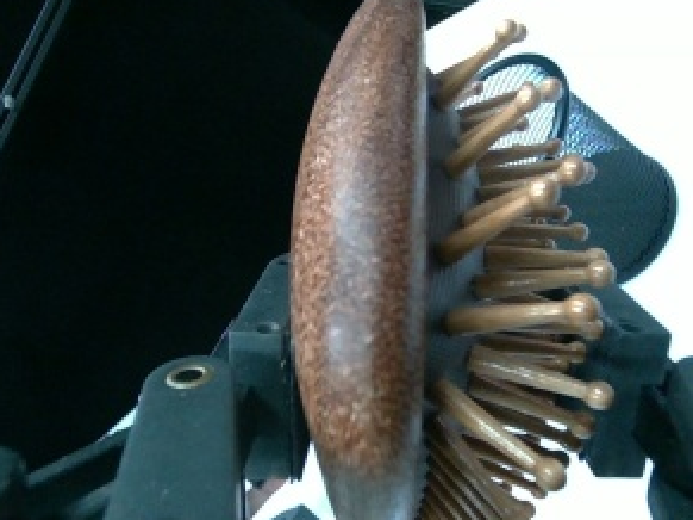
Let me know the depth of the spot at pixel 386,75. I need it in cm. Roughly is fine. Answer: 6
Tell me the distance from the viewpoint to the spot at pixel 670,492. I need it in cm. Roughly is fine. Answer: 7
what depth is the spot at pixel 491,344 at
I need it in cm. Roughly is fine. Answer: 8
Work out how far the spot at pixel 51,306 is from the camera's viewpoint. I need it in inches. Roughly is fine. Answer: 46
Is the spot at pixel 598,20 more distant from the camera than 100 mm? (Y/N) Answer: Y
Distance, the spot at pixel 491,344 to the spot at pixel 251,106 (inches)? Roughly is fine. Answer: 58
